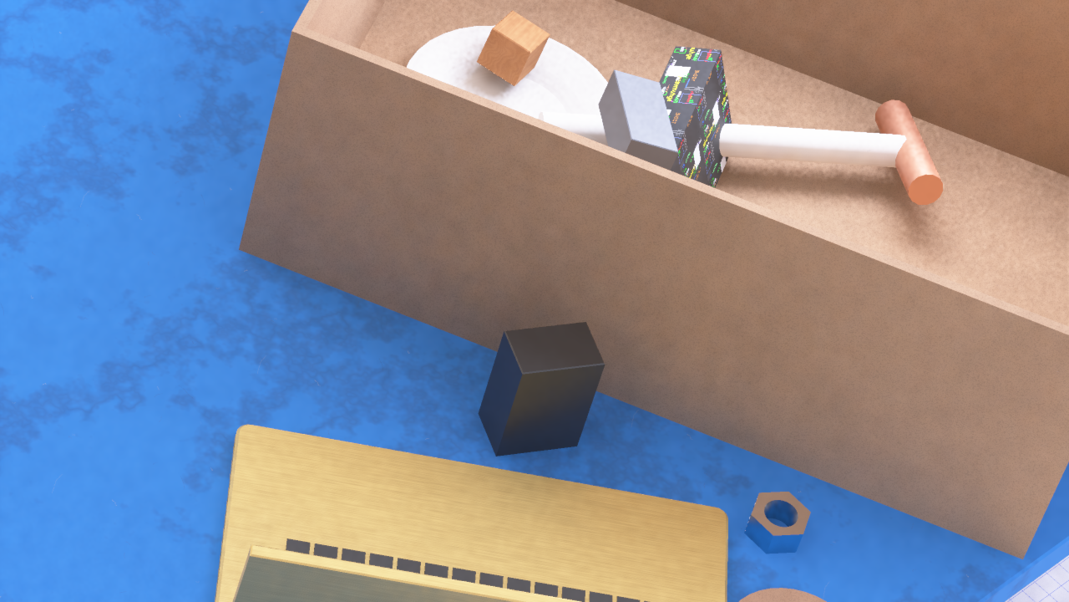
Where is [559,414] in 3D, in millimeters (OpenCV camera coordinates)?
(18, 79, 3028)

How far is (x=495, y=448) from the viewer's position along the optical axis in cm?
304.0

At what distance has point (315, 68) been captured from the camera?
9.783ft

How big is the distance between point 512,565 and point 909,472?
301 millimetres

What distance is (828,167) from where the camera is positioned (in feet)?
10.852

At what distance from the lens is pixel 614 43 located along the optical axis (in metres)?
3.349

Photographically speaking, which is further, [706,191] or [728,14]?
[728,14]

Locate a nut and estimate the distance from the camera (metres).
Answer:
[781, 512], 3.053 metres

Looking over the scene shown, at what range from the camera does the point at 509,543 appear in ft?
9.762

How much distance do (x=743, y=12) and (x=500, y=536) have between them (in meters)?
0.564

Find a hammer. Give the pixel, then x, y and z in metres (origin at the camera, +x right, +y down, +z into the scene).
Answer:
[815,145], at (0.210, -0.116, 3.263)

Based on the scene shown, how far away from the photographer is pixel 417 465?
3.005 metres

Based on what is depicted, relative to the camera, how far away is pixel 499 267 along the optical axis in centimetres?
305.3

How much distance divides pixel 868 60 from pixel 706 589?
541mm

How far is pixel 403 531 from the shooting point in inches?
116.62

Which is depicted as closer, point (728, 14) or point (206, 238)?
point (206, 238)

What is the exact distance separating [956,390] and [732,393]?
0.166 meters

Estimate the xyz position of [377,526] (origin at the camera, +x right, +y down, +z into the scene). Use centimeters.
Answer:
(-10.6, 15.3, 296.0)

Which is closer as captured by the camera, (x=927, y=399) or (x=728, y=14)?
(x=927, y=399)
